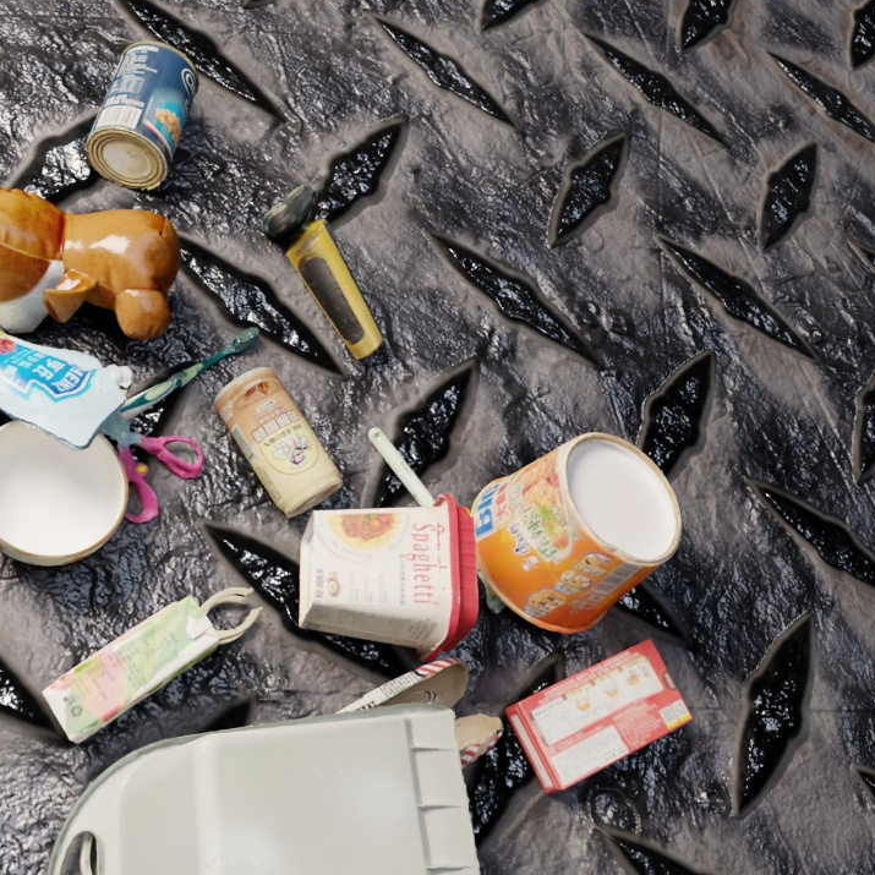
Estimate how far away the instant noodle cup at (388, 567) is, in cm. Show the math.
Edge pixels: (299, 579), (478, 579)
Real span parallel to the image plane ≈ 14.0 cm
Span in pixels = 478 - 299 = 179 px
Focal length ≈ 1120 px
Distance from the camera = focal length · real span / span in pixels = 1120 · 14.0 / 179 = 87.6 cm
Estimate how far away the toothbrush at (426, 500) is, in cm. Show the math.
Edge pixels: (371, 428), (502, 609)
Real span parallel to the image plane ≈ 19.2 cm
Span in pixels = √((502 - 371)² + (609 - 428)²) = 223 px
Distance from the camera = focal length · real span / span in pixels = 1120 · 19.2 / 223 = 96.4 cm
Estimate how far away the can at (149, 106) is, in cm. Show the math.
Edge pixels: (171, 45), (117, 183)
Real span parallel to the image plane ≈ 13.2 cm
Span in pixels = √((171 - 117)² + (183 - 45)²) = 148 px
Distance from the camera = focal length · real span / span in pixels = 1120 · 13.2 / 148 = 99.9 cm
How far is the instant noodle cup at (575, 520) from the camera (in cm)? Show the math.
Edge pixels: (481, 582), (669, 483)
Real span parallel to the image plane ≈ 17.8 cm
Span in pixels = √((669 - 481)² + (582 - 483)²) = 212 px
Distance from the camera = focal length · real span / span in pixels = 1120 · 17.8 / 212 = 94.0 cm
